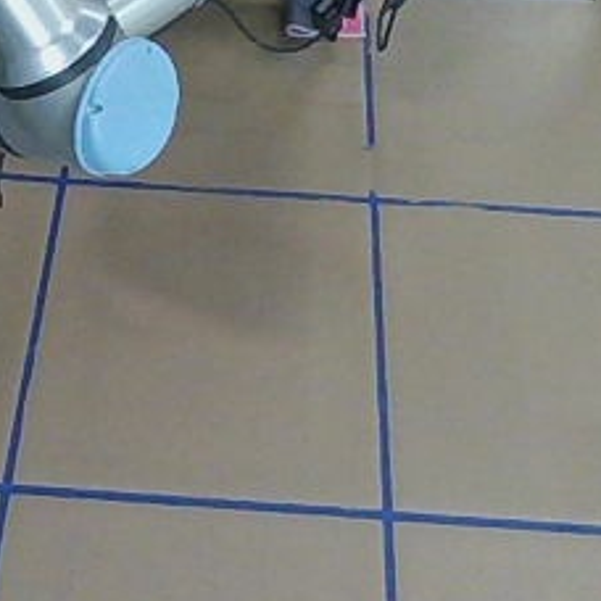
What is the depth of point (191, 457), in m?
1.039
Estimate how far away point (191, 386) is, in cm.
108.7
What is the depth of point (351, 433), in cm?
105.8
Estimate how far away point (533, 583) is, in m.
0.966
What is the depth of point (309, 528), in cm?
99.7
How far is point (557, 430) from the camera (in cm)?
105.9
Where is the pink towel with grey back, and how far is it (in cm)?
(357, 25), 139.7 cm
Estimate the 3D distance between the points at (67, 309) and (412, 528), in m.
0.452
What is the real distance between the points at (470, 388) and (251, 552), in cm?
30.8
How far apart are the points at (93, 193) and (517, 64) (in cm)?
62.9
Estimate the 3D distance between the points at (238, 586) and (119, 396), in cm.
23.8
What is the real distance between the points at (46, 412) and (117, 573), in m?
0.192
